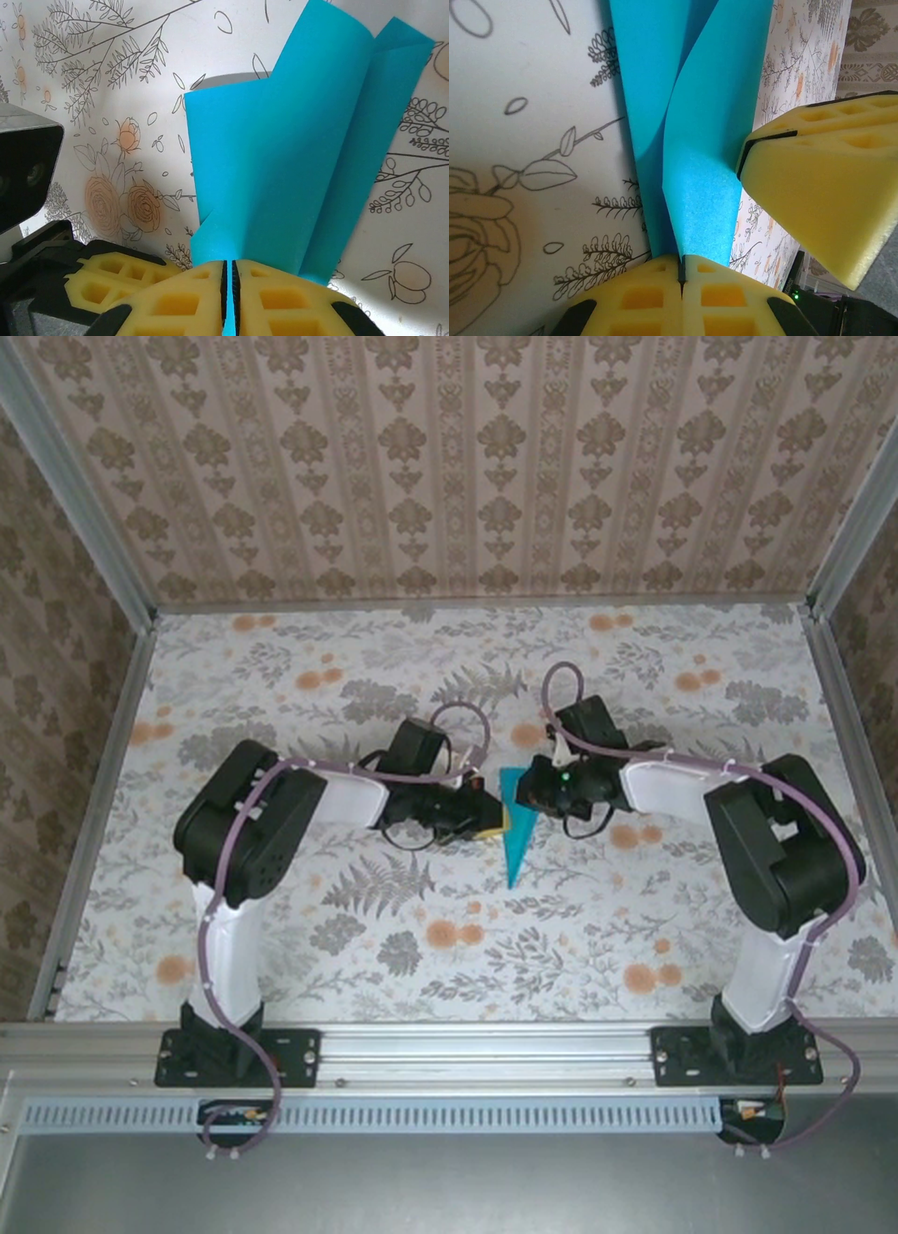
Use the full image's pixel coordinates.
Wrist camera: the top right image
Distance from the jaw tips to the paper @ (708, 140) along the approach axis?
Close to 0.6 inches.

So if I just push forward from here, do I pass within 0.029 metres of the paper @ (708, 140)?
no

